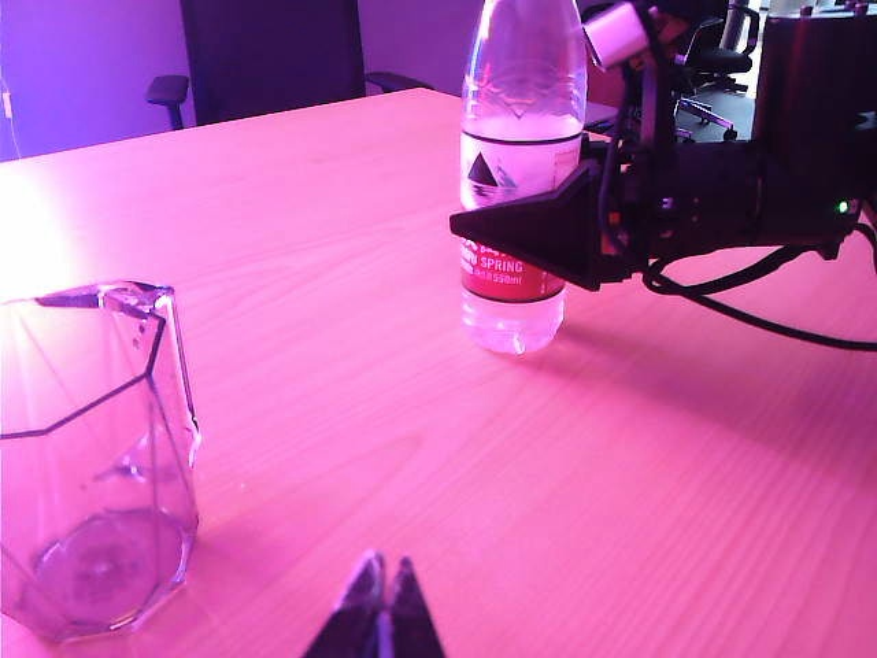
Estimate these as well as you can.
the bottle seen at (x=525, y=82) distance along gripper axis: 0.249 m
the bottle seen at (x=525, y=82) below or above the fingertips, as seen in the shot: Above
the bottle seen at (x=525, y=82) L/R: Right
